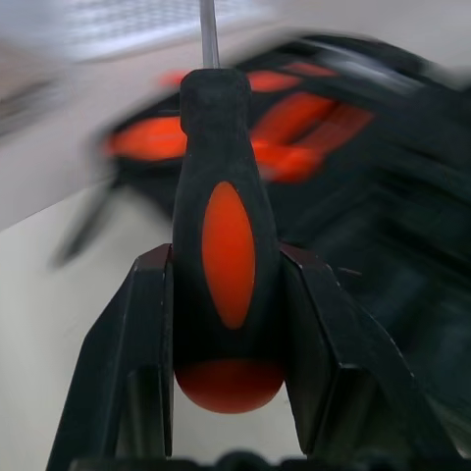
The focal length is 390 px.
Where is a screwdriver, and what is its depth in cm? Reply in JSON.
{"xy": [225, 245], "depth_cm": 7.8}
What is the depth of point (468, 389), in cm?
14.6
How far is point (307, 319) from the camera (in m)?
0.066
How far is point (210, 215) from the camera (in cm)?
8.1
